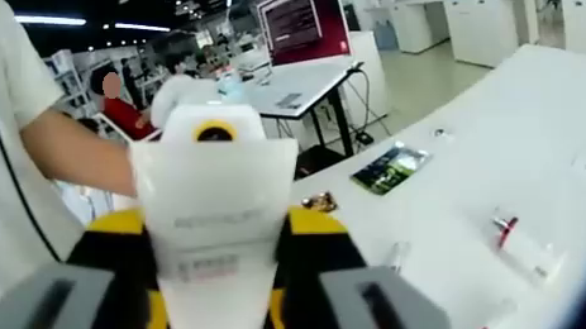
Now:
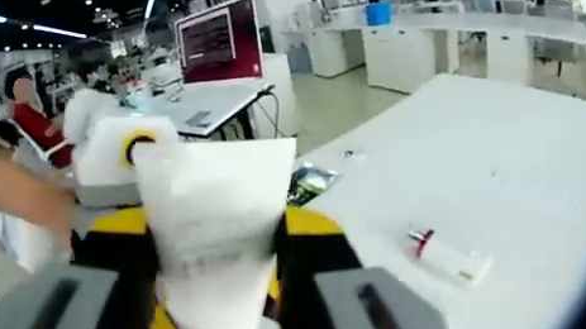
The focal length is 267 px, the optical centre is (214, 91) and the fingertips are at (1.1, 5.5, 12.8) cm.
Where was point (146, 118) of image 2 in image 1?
[224, 105]
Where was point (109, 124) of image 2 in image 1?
[183, 114]
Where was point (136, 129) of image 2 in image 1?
[209, 118]
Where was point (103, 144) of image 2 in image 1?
[175, 134]
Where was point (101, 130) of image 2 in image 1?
[175, 121]
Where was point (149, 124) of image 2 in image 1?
[226, 112]
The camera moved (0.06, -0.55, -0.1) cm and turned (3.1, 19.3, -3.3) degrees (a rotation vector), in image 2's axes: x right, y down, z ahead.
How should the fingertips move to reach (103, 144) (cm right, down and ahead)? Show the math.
Match in image 1: (175, 134)
Lens distortion: too large to triangulate
Estimated depth ≈ 14.6 cm
Right of the camera ≈ -6.6 cm
Down from the camera ≈ 3.2 cm
From the fingertips = (right, down, depth) − fingertips = (-6.6, 3.2, 14.6) − (1.1, 5.5, 12.8) = (-7.7, -2.3, 1.8) cm
Would closing now pinch that exact spot? no
